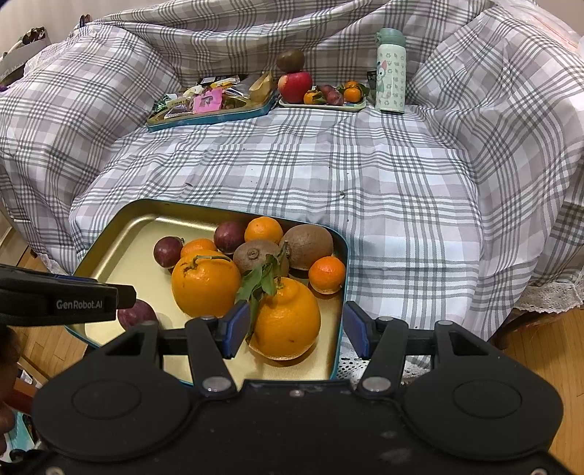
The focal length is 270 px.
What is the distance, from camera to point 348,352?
22.7 cm

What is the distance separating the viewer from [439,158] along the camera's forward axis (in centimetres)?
38.1

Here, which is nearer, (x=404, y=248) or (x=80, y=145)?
(x=404, y=248)

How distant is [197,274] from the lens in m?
0.214

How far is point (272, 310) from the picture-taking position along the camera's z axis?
192 millimetres

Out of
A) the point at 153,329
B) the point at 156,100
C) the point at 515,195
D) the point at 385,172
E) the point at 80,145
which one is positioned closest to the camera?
the point at 153,329

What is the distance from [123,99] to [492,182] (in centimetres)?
75.2

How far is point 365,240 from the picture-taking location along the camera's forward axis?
300mm

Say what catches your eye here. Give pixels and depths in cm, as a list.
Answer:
- large leafy orange (288, 322): 19.4 cm
- tray (120, 249): 31.3 cm

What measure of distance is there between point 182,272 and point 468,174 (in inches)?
16.06

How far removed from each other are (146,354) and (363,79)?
0.689 m

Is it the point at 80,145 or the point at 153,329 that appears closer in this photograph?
the point at 153,329

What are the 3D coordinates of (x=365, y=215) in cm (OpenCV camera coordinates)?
(8.0, -3.0, 32.0)

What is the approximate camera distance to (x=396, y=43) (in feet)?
1.394

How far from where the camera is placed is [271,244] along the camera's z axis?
0.268 metres

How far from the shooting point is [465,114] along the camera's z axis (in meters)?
0.323

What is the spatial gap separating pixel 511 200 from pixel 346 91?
1.373 feet

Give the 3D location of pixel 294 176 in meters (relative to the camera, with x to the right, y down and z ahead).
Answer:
(-0.007, -0.089, 0.374)
